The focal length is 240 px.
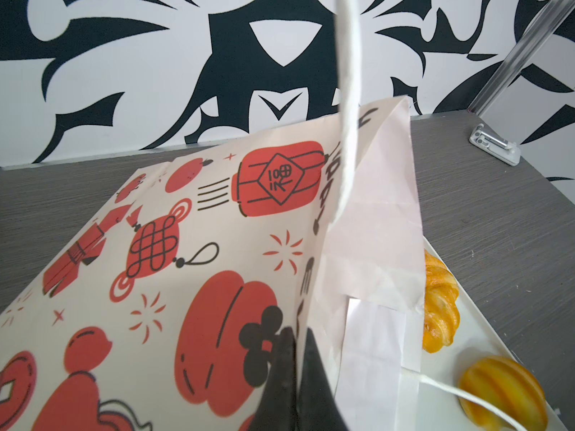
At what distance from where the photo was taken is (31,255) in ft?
0.97

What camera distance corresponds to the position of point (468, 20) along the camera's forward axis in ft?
1.49

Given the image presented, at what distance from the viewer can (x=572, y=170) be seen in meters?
0.53

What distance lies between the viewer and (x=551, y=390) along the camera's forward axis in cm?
29.8

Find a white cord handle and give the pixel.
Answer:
[349,111]

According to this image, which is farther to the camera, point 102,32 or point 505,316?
point 505,316

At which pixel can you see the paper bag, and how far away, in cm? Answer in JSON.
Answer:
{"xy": [172, 261], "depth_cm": 16.0}

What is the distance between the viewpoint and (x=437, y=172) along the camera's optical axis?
48.1cm

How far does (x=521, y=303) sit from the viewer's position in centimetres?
35.4

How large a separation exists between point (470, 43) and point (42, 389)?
791mm

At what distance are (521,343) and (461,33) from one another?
0.54 metres

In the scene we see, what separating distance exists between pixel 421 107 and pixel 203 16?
542 mm

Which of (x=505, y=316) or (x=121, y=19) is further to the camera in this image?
(x=505, y=316)

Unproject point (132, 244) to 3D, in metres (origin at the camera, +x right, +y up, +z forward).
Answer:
(-0.118, -0.020, 0.189)

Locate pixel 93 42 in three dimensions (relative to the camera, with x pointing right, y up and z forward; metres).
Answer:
(-0.243, 0.203, 0.299)

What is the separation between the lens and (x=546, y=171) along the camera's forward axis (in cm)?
57.1

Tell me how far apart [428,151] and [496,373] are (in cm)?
39.5

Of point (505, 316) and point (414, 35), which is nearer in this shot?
point (505, 316)

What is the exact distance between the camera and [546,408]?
9.51 inches
